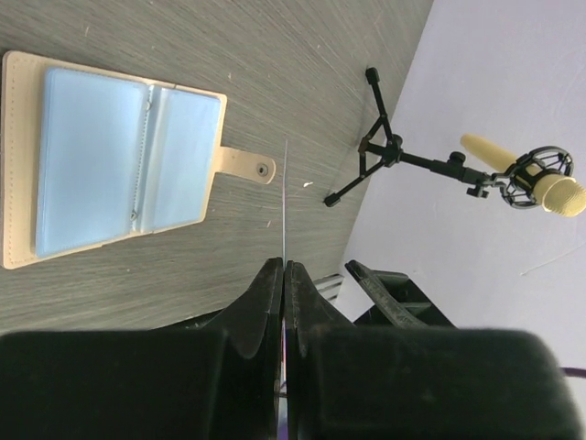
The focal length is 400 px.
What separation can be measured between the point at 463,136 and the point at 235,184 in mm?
483

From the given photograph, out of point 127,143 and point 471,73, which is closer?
point 127,143

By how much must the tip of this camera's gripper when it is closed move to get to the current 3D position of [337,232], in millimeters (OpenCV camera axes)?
(81, 3, 536)

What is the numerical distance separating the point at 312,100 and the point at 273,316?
1.244ft

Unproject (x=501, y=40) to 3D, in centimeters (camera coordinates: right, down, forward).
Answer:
(37.3, -32.0, 70.6)

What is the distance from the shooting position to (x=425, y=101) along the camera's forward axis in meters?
0.752

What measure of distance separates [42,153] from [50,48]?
0.050m

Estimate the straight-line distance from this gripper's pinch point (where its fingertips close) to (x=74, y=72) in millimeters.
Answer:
140

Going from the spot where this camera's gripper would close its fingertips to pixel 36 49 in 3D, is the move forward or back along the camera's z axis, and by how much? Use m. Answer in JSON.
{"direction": "forward", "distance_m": 0.029}

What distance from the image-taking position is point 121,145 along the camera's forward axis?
22.8 centimetres

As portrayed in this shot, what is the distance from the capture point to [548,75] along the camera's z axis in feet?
2.214

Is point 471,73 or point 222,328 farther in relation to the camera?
point 471,73

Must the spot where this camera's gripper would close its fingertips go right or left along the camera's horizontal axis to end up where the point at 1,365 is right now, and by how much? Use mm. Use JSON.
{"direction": "left", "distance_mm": 19}

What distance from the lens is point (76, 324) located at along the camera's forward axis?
0.834 feet

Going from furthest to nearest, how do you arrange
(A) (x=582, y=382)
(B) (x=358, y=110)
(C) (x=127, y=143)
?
(A) (x=582, y=382)
(B) (x=358, y=110)
(C) (x=127, y=143)

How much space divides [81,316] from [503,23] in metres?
0.799

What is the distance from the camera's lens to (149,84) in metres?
0.237

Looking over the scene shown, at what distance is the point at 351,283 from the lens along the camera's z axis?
83.0 cm

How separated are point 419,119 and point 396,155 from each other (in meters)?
0.224

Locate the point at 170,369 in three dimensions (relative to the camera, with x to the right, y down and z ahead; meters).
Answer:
(-0.010, 0.012, 0.032)

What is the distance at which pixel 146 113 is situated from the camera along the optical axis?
0.779 feet

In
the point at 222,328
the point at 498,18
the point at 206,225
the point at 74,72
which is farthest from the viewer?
the point at 498,18

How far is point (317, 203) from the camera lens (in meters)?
0.556

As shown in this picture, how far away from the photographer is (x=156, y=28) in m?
0.230

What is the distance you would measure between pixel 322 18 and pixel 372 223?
1.507 feet

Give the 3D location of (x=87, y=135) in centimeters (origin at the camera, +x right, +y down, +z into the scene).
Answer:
(-10.8, -4.5, 20.6)
